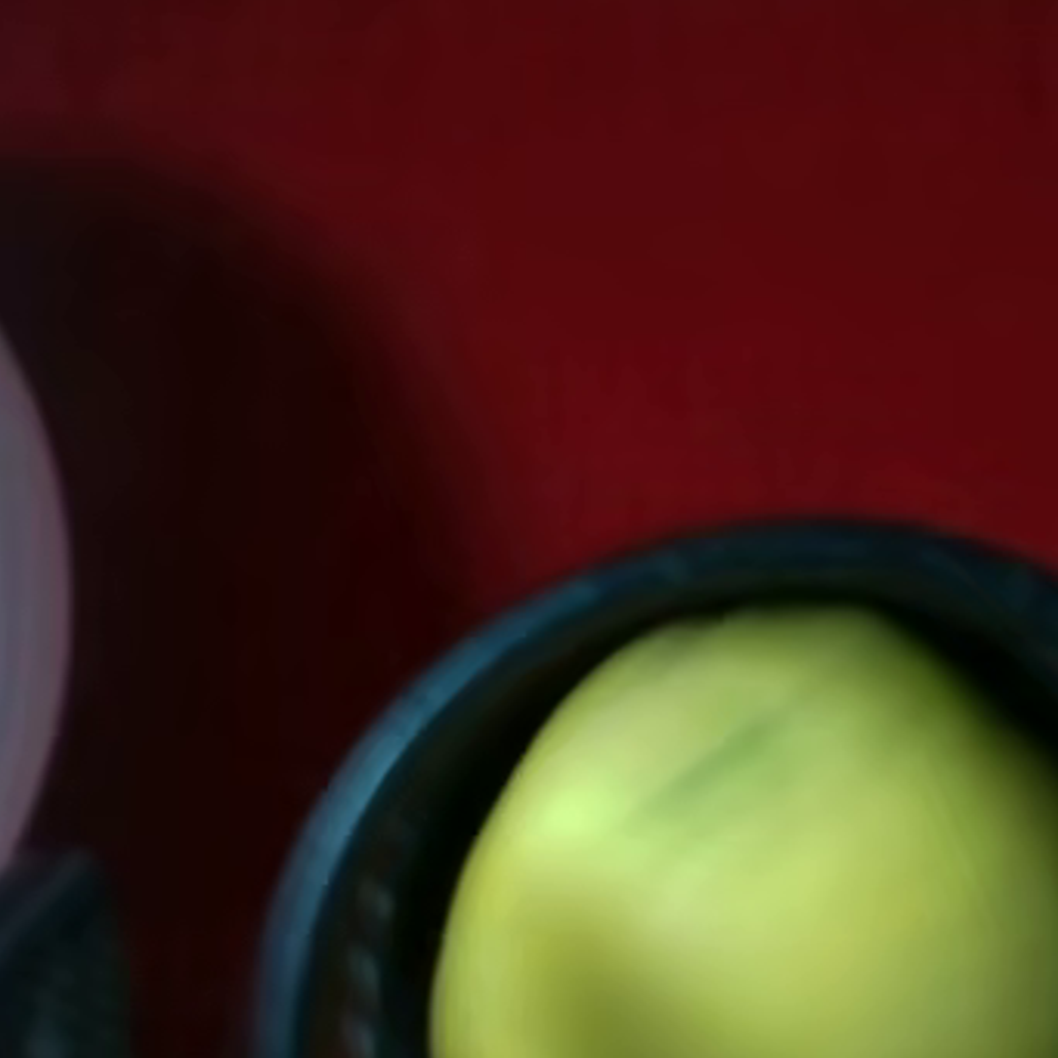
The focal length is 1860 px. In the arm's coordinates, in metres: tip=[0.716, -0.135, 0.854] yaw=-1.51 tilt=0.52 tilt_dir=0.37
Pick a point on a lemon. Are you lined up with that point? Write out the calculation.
Lemon: pixel (774, 957)
Going straight down, the gripper lands at: (841, 919)
Offset right in the image ≈ -0.005 m
Offset up in the image ≈ -0.003 m
Image right, in the arm's axes = (cos(yaw), sin(yaw)) = (cos(-1.51), sin(-1.51)) = (0.061, -0.998)
Image up, in the arm's axes = (-sin(yaw), cos(yaw)) = (0.998, 0.061)
Move = offset right × image right + offset up × image up = -0.005 × (0.061, -0.998) + (-0.003) × (0.998, 0.061) = (-0.003, 0.005) m
Target = tip + move = (0.716, -0.135) + (-0.003, 0.005) = (0.713, -0.130) m
Length of the move = √((-0.003)² + 0.005²) = 0.006 m
Lined up (within 0.02 m)? 0.006 < 0.02, so yes
